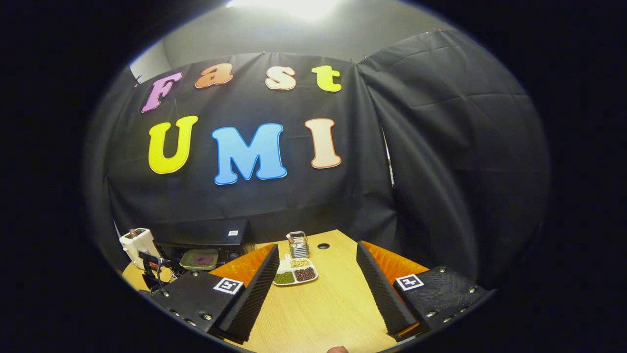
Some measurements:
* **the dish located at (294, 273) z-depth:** 41.0 centimeters
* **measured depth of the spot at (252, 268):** 9.2 centimeters
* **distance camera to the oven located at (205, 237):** 34.8 centimeters
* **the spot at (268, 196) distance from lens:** 63.6 centimeters
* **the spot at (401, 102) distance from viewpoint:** 65.6 centimeters
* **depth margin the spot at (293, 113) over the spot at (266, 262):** 56.5 centimeters
